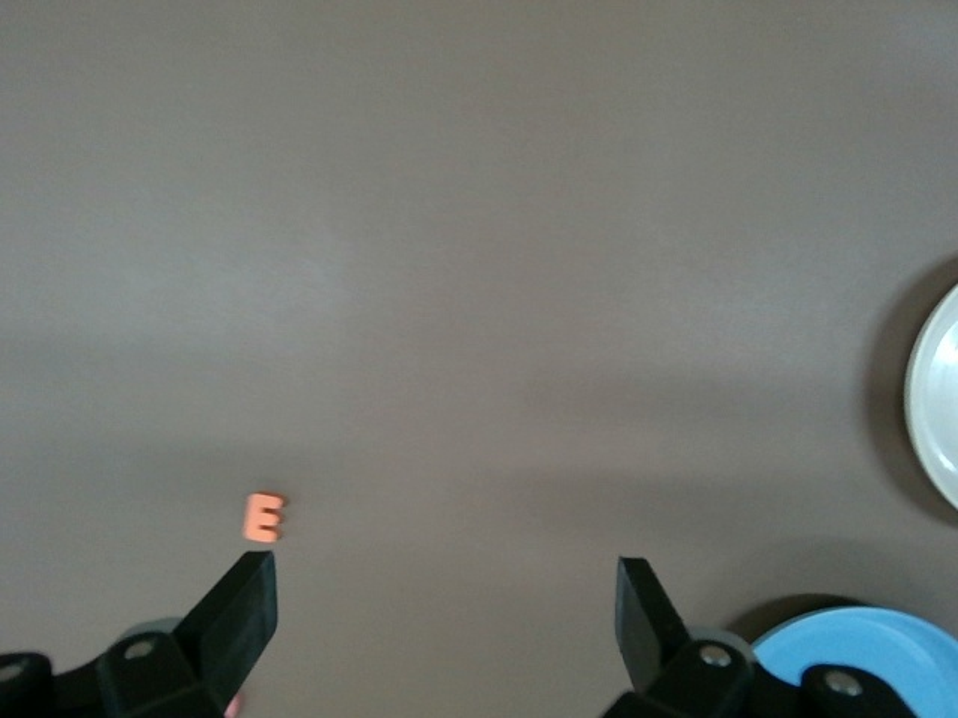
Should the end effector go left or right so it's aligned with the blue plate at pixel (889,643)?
From the hand's current position, the blue plate at pixel (889,643) is to the right.
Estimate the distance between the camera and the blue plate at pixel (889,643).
Measured from the camera, the blue plate at pixel (889,643) is 39.2 centimeters away.
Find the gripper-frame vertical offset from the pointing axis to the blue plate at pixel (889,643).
The TCP, moving up or down in the gripper's frame to center on the blue plate at pixel (889,643), needs to go 14.7 centimeters down.
